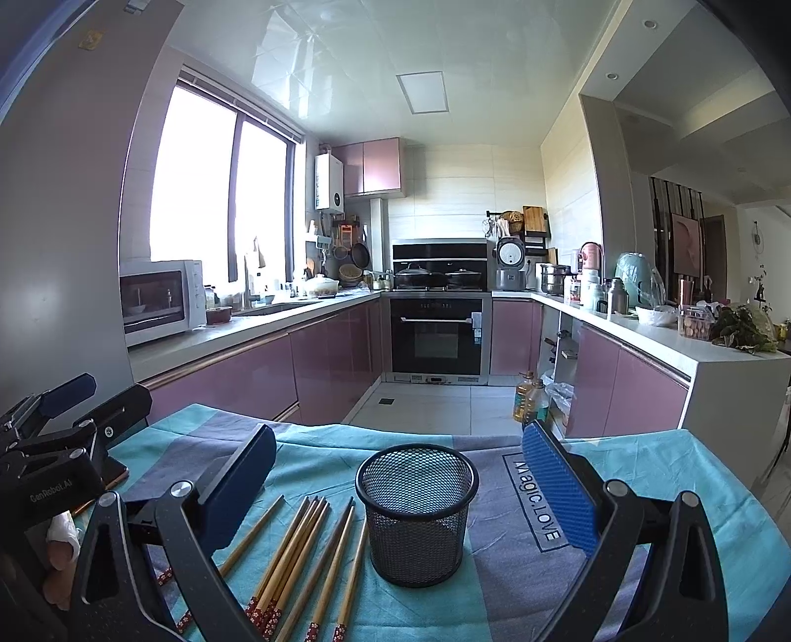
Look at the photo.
Query: If the robot was trying to centre the cloth at (520, 565), did its aim overshoot to the right?
Result: no
Query: Which image half, right or left, should the arm drop a lid in so it is on the other side from the part of the cloth at (520, 565)?
Result: left
